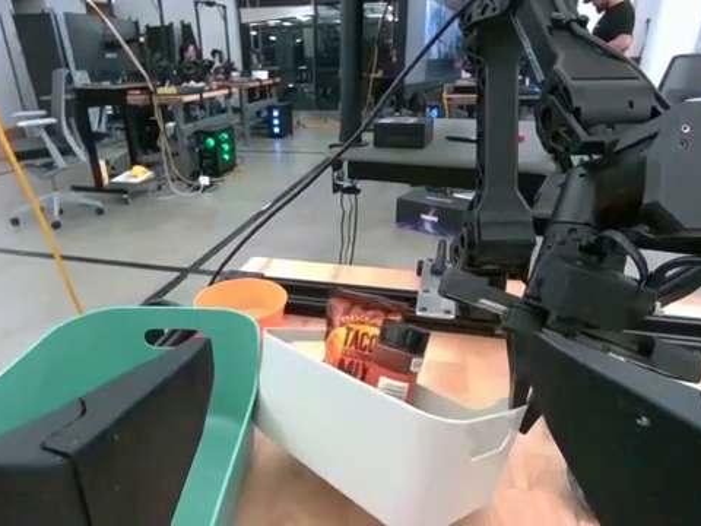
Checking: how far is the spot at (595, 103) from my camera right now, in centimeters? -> That's 34.4 cm.
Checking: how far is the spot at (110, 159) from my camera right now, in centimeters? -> That's 454.4 cm.
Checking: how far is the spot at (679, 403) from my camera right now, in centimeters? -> That's 7.2 cm.
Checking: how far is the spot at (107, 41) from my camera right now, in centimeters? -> That's 392.6 cm.
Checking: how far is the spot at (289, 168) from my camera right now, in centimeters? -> That's 491.3 cm.
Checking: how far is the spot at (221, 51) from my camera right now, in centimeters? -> That's 516.4 cm.
